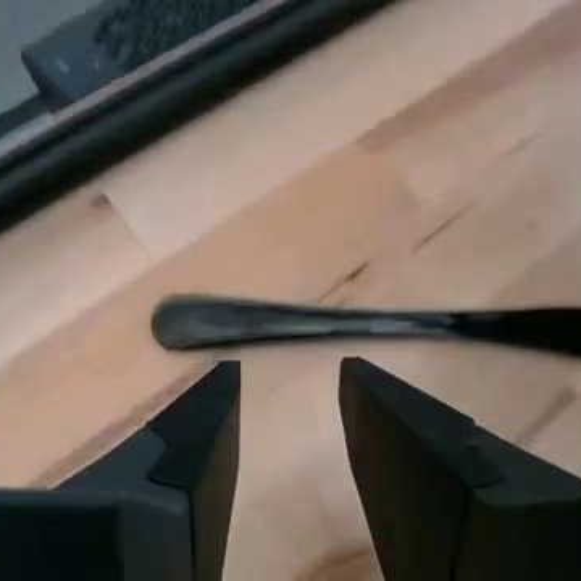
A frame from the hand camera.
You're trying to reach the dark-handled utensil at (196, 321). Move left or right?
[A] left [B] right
[A]
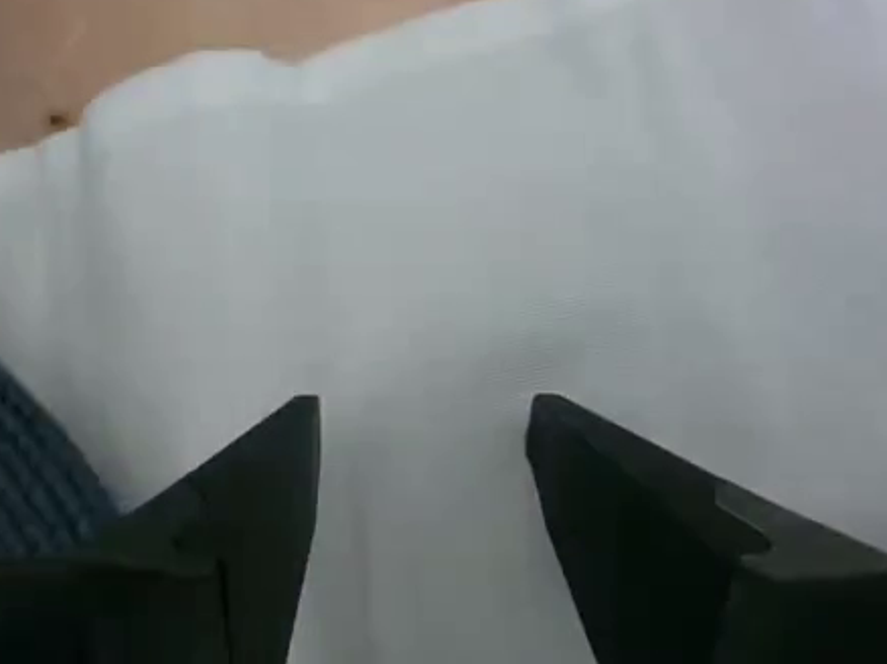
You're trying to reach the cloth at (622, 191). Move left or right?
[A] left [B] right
[B]
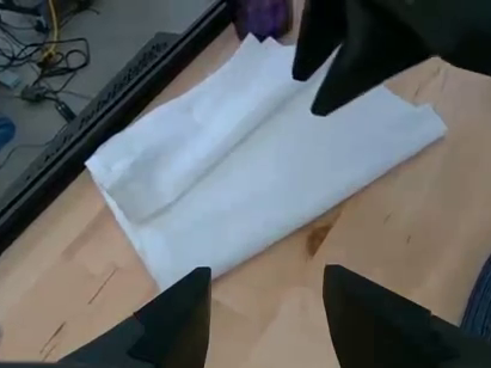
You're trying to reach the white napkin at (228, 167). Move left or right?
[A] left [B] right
[A]
